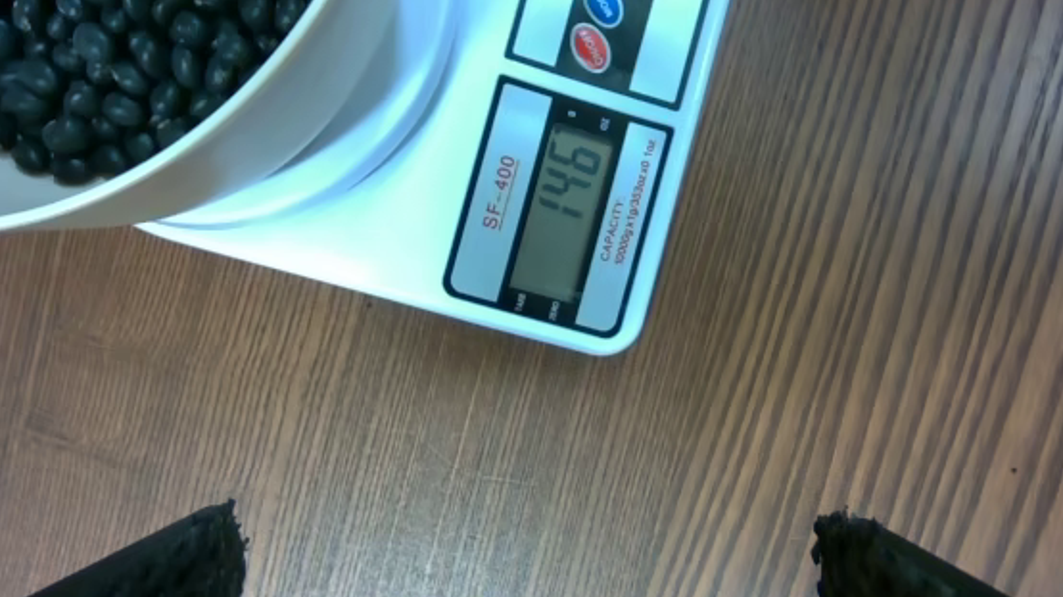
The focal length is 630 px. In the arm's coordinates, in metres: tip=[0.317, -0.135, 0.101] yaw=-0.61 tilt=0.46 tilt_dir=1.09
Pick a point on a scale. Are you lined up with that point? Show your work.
Scale: pixel (474, 204)
Spot straight below the gripper: (565, 426)
Offset right in the image ≈ -0.026 m
Offset up in the image ≈ 0.069 m
Image right, in the arm's axes = (cos(yaw), sin(yaw)) = (cos(-0.61), sin(-0.61)) = (0.820, -0.573)
Image up, in the arm's axes = (-sin(yaw), cos(yaw)) = (0.573, 0.820)
Move = offset right × image right + offset up × image up = -0.026 × (0.820, -0.573) + 0.069 × (0.573, 0.820) = (0.018, 0.071) m
New position = tip + move = (0.317, -0.135) + (0.018, 0.071) = (0.335, -0.064) m
Length of the move = √(0.018² + 0.071²) = 0.073 m
Lined up (within 0.02 m)? 0.073 ≥ 0.02, so no
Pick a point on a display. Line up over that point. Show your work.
Display: pixel (565, 208)
Spot straight below the gripper: (565, 426)
Offset right in the image ≈ -0.001 m
Offset up in the image ≈ 0.069 m
Image right, in the arm's axes = (cos(yaw), sin(yaw)) = (cos(-0.61), sin(-0.61)) = (0.820, -0.573)
Image up, in the arm's axes = (-sin(yaw), cos(yaw)) = (0.573, 0.820)
Move = offset right × image right + offset up × image up = -0.001 × (0.820, -0.573) + 0.069 × (0.573, 0.820) = (0.039, 0.057) m
New position = tip + move = (0.317, -0.135) + (0.039, 0.057) = (0.356, -0.078) m
Length of the move = √(0.039² + 0.057²) = 0.069 m
Lined up before moving (within 0.02 m)? 0.069 ≥ 0.02, so no
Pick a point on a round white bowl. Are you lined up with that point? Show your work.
Round white bowl: pixel (240, 146)
Spot straight below the gripper: (565, 426)
Offset right in the image ≈ -0.059 m
Offset up in the image ≈ 0.066 m
Image right, in the arm's axes = (cos(yaw), sin(yaw)) = (cos(-0.61), sin(-0.61)) = (0.820, -0.573)
Image up, in the arm's axes = (-sin(yaw), cos(yaw)) = (0.573, 0.820)
Move = offset right × image right + offset up × image up = -0.059 × (0.820, -0.573) + 0.066 × (0.573, 0.820) = (-0.011, 0.088) m
New position = tip + move = (0.317, -0.135) + (-0.011, 0.088) = (0.306, -0.047) m
Length of the move = √((-0.011)² + 0.088²) = 0.089 m
Lined up (within 0.02 m)? 0.089 ≥ 0.02, so no
